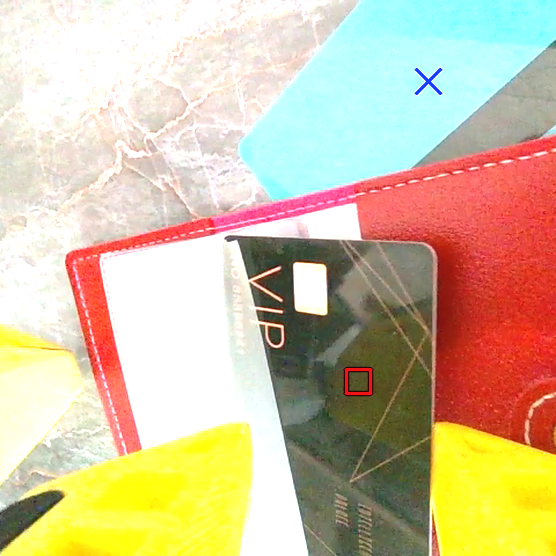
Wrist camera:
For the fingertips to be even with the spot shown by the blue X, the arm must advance 0.034 m.
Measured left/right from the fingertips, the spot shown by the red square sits 0.004 m right.
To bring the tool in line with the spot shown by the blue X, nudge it right.
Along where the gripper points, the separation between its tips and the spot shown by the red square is 0.008 m.
